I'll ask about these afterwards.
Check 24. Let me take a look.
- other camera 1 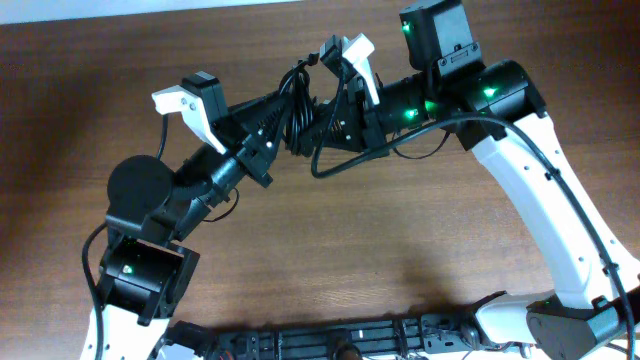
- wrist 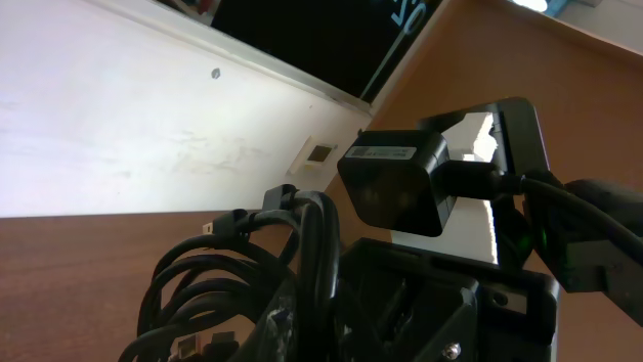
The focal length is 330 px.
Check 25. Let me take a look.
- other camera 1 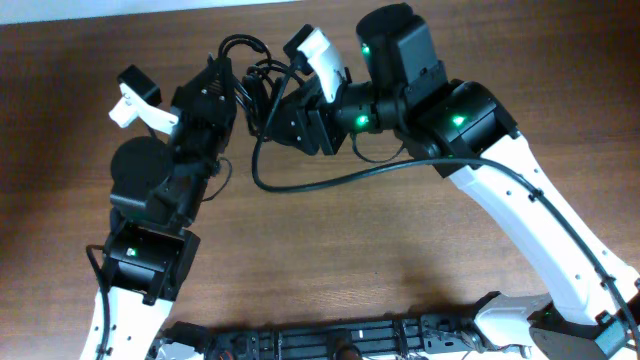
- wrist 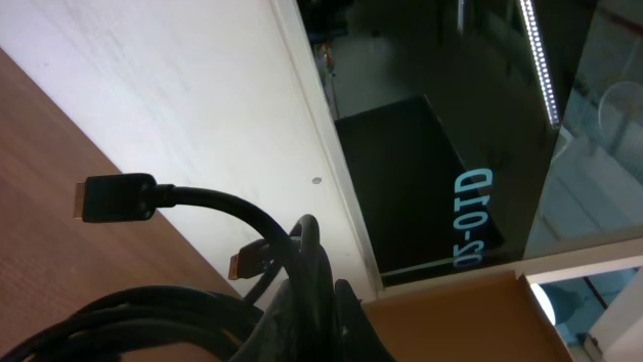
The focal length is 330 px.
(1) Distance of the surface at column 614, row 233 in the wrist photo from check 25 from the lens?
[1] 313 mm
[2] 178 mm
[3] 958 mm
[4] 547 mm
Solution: [3] 958 mm
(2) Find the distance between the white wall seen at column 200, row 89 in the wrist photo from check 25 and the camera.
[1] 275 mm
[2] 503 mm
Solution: [2] 503 mm
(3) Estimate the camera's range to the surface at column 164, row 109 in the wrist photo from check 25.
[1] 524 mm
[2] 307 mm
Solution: [1] 524 mm
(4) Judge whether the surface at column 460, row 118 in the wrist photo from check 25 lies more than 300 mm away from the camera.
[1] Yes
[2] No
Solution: [1] Yes
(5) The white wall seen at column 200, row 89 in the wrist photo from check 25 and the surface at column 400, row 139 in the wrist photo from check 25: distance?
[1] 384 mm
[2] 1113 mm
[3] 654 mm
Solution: [1] 384 mm
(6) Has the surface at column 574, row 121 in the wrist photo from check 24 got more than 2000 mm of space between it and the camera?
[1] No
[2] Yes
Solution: [1] No
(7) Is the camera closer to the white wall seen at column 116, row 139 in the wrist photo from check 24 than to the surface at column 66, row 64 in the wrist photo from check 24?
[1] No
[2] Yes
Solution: [1] No
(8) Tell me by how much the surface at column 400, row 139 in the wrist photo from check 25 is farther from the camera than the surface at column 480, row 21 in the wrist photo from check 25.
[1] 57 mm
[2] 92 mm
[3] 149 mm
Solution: [3] 149 mm
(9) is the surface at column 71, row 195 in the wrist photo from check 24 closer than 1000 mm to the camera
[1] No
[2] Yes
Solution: [2] Yes
